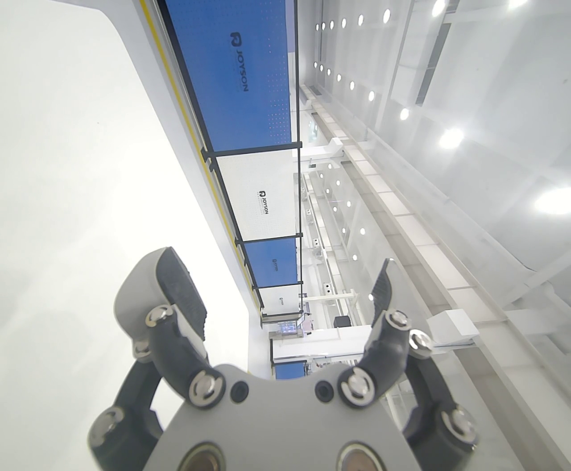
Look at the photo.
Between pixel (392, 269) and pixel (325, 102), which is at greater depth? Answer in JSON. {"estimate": "pixel (325, 102)"}
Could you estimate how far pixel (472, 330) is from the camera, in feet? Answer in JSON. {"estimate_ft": 8.5}
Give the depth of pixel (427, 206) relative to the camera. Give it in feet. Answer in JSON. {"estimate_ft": 11.3}
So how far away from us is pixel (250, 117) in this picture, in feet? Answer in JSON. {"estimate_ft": 6.6}
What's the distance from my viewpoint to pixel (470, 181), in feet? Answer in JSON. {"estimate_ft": 8.9}
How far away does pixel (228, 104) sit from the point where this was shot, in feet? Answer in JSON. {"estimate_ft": 6.3}
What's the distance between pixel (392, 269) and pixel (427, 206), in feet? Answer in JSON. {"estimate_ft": 13.8}
